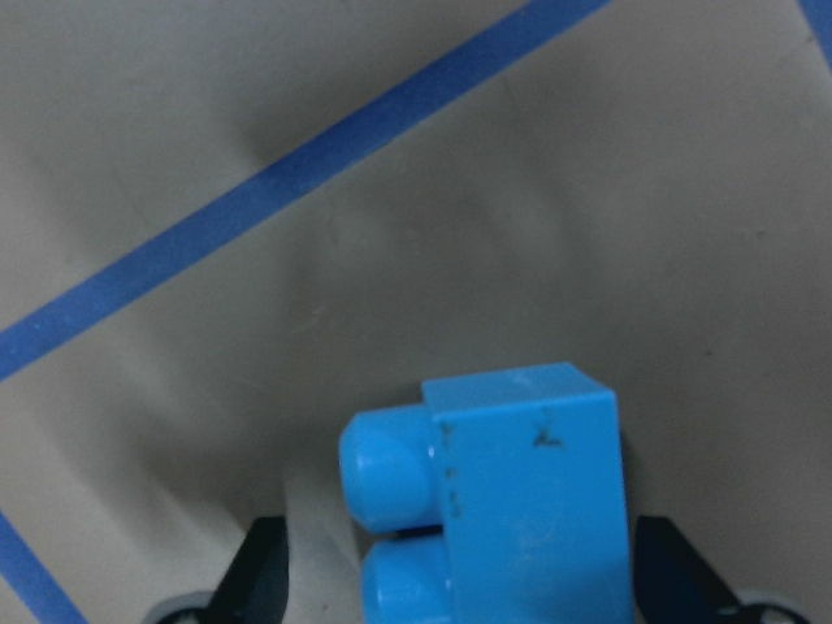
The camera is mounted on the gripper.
The lateral move that lines the hand up with the light-blue block is 0.5 centimeters to the right.
In the wrist view, the vertical jog that puts the tool tip in line with the light-blue block is 3.3 centimeters up.
